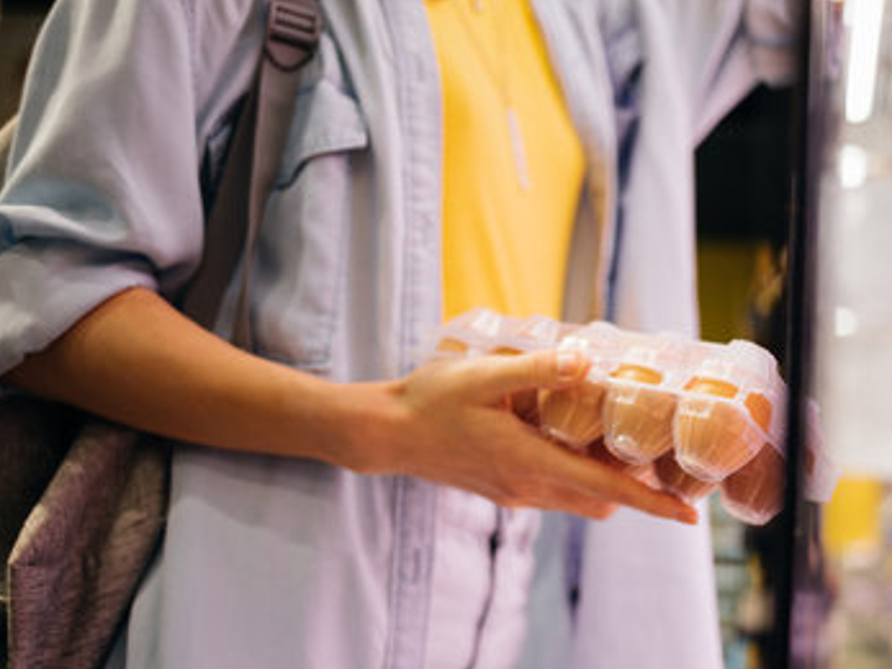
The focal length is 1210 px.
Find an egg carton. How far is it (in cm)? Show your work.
Pixel: (664, 407)
Opposite edges: (448, 325), (834, 474)
Size in the image = √((834 - 448)² + (474 - 325)²) = 414 px
Real size ≈ 20.8 cm
Distance from the camera = focal length × real size / size in the image = 1210 × 20.8 / 414 = 60.8 cm
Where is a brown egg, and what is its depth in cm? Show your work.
Pixel: (718, 428)
Opposite edges: (697, 474), (736, 387)
Size in the image = √((736 - 697)² + (474 - 387)²) = 95 px
Real size ≈ 4.6 cm
Distance from the camera = focal length × real size / size in the image = 1210 × 4.6 / 95 = 58.6 cm
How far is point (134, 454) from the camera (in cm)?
70.2
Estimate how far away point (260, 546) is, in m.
0.676
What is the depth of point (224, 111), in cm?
71.4
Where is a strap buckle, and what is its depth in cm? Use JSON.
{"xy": [294, 27], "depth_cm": 70.4}
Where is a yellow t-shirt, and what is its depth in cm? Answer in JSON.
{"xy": [499, 137], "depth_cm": 74.8}
